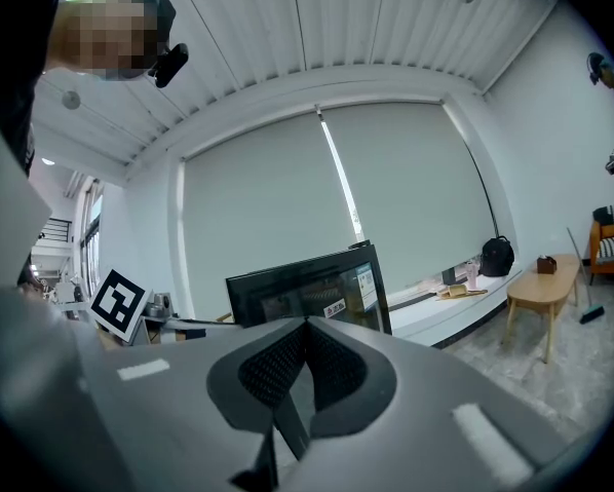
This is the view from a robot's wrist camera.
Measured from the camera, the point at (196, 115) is 119cm away.
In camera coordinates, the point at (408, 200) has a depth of 121cm.
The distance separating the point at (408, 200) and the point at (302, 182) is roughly 97cm.
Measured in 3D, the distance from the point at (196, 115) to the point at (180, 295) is 194cm.
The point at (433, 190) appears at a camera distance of 119cm.
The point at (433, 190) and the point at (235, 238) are 194cm apart.
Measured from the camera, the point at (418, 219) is 120cm away.
